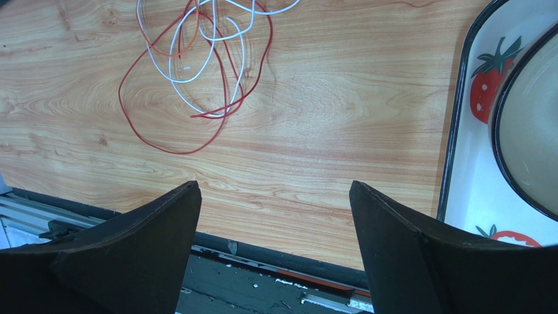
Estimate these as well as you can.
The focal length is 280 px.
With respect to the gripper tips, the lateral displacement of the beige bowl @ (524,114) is 167 millimetres right.
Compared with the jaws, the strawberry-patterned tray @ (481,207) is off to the right.
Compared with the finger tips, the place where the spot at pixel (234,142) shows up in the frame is higher.
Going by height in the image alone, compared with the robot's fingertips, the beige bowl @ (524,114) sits higher.
